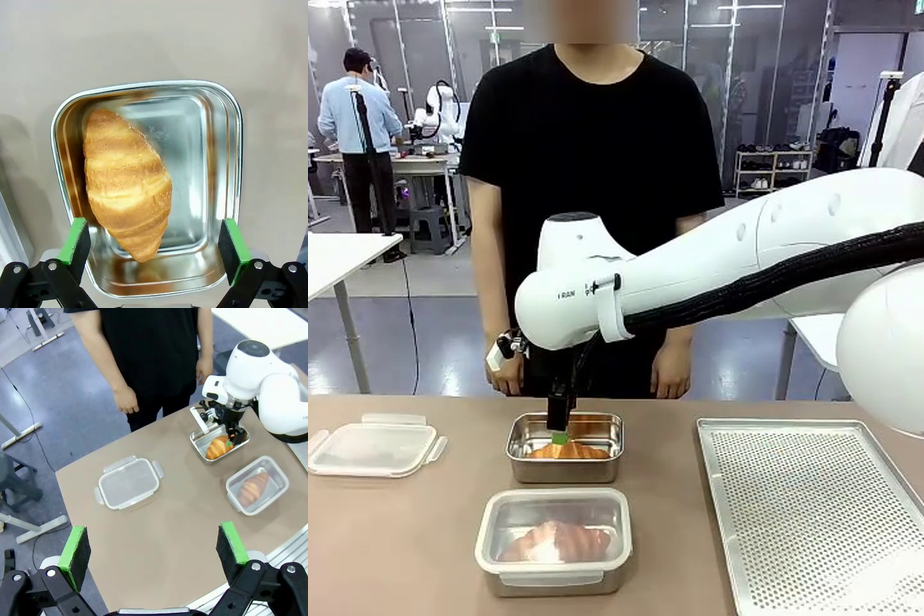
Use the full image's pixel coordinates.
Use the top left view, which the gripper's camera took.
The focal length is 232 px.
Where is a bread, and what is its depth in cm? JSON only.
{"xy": [126, 182], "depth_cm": 16.4}
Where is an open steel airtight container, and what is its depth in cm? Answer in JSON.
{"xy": [231, 134], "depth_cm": 15.6}
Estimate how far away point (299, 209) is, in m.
0.236
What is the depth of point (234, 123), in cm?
15.0
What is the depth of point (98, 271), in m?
0.193
